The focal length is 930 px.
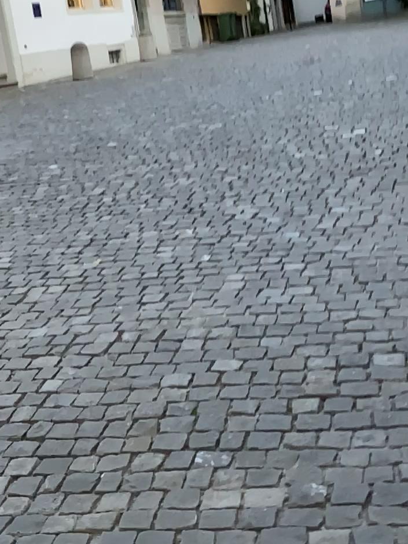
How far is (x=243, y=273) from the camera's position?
4.47 metres

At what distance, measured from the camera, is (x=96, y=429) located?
3149 mm

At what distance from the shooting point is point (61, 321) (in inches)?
168

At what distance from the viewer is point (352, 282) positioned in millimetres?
4106

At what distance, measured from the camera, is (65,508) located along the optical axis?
8.87 feet

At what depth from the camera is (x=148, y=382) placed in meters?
3.46

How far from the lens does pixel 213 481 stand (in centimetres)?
272

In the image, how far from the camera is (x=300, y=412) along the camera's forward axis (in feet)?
9.96
